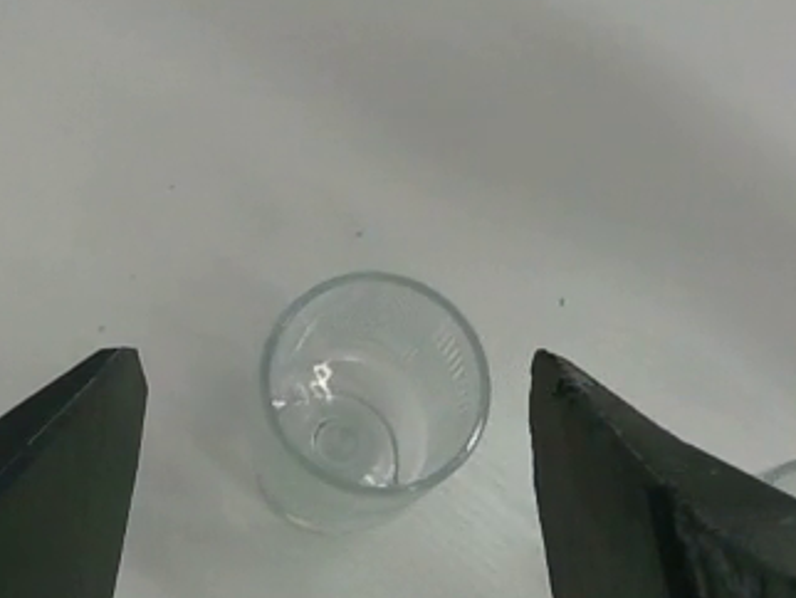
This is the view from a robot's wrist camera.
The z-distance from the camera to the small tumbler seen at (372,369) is 35.9 centimeters.
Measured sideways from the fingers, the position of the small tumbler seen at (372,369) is 1.7 centimeters to the right.
